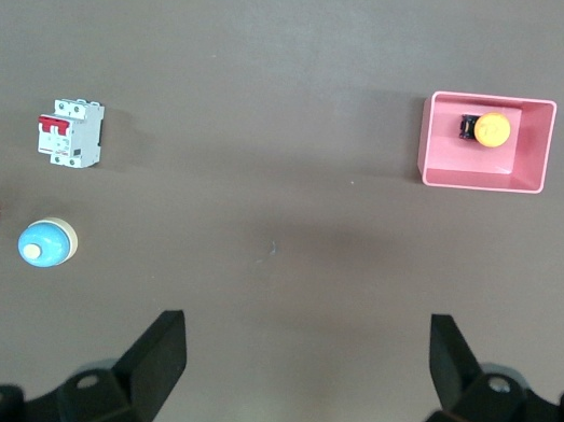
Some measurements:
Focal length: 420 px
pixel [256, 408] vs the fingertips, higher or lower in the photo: Lower.
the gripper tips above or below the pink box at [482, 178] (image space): Below.
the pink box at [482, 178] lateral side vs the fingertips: Right.
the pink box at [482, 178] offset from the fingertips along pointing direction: 36.7 centimetres.
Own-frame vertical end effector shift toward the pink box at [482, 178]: Up.
